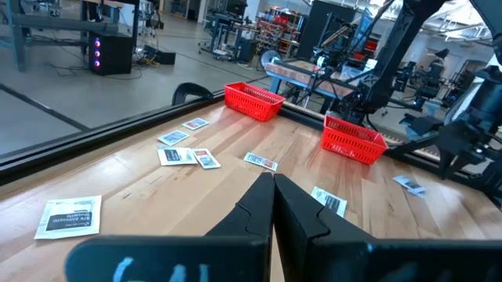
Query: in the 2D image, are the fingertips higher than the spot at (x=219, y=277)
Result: Yes
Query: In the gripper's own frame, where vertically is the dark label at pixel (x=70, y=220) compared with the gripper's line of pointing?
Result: Down: 106 millimetres
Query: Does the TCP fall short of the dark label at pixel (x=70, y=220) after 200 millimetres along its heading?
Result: No
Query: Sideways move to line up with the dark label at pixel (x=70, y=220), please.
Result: Left: 196 millimetres
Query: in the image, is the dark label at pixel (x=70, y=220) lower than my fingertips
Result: Yes
